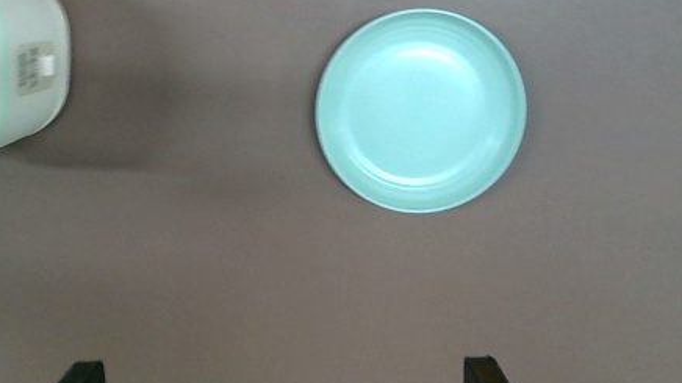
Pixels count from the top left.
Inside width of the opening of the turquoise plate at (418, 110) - 18.1 centimetres
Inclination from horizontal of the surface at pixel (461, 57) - 6 degrees
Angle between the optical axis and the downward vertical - 17 degrees
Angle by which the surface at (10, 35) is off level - 88 degrees
